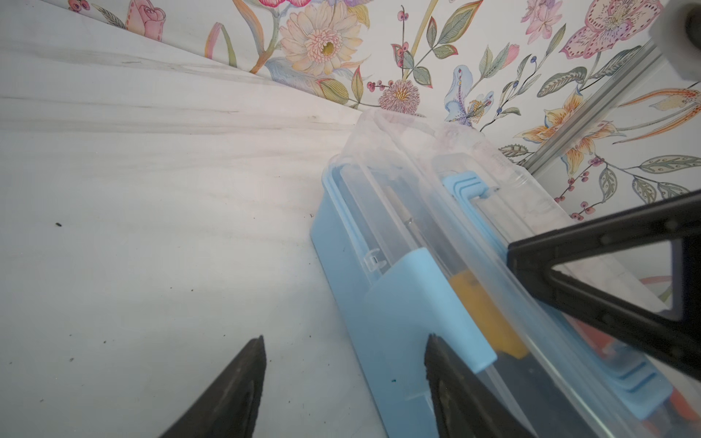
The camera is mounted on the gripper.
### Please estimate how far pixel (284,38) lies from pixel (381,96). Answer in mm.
Around 210 mm, point to point.

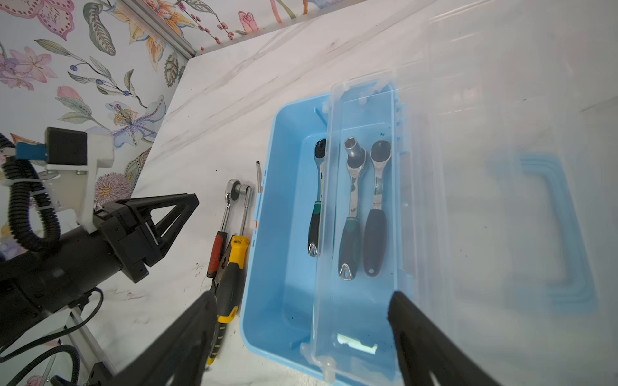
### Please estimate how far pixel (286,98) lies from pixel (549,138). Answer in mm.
Around 346 mm, point to point.

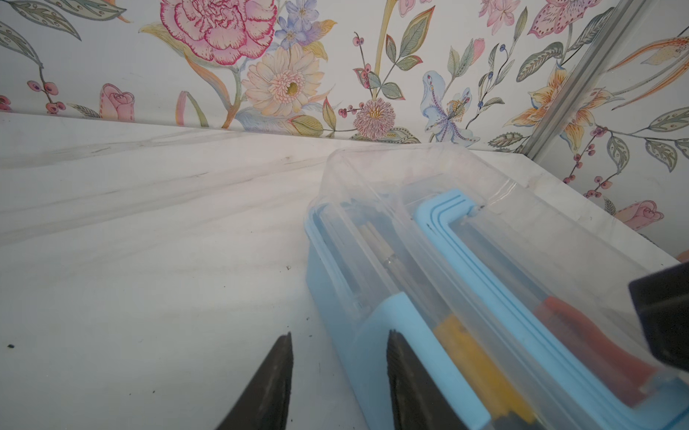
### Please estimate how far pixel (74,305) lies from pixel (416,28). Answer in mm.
Around 559 mm, point to point.

